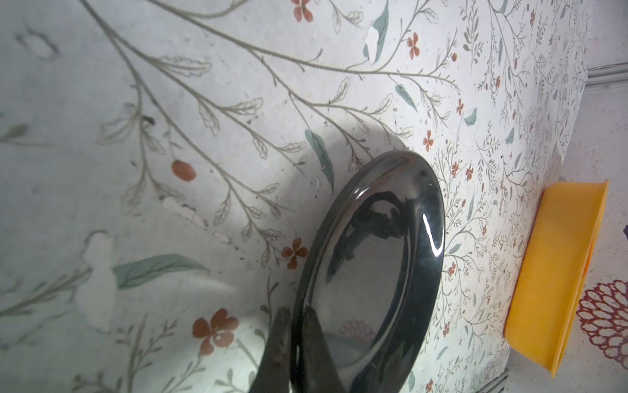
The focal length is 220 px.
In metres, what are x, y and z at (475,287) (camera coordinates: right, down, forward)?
(0.241, 0.116, 0.292)

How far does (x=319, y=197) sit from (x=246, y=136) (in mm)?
47

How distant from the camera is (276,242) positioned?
103 millimetres

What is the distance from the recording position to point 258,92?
0.288 feet

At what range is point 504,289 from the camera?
15.31 inches

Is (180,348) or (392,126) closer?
(180,348)

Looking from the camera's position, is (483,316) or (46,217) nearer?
(46,217)

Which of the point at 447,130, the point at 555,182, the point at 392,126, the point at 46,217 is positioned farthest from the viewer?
the point at 555,182

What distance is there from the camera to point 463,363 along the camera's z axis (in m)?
0.315

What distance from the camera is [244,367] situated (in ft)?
0.344

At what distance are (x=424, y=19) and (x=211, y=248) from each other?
0.589ft

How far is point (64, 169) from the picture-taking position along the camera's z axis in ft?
0.200

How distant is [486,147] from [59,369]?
13.35 inches

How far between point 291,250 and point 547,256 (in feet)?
1.847

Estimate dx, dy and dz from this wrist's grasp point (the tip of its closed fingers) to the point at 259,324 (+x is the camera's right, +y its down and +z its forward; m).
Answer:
(-0.017, 0.007, 0.011)

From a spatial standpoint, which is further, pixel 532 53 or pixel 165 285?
pixel 532 53

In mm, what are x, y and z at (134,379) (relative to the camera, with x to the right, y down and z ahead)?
(-58, 62, 79)

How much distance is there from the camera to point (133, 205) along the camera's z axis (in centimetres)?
7.1

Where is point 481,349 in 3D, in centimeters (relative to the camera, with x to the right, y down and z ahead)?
(30.9, 23.9, 36.1)

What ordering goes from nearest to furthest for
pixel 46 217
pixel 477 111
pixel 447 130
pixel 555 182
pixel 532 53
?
pixel 46 217 < pixel 447 130 < pixel 477 111 < pixel 532 53 < pixel 555 182

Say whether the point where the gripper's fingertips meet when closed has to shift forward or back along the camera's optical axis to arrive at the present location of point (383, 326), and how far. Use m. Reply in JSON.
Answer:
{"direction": "forward", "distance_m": 0.054}

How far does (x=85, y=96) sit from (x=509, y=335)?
25.97 inches

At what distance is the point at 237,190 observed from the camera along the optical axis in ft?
0.293

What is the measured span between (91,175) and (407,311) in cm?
19.6

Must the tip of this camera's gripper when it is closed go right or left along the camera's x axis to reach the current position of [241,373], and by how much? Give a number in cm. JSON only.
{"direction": "left", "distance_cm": 2.5}

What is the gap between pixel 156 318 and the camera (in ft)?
0.262

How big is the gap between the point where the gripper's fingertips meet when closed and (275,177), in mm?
59
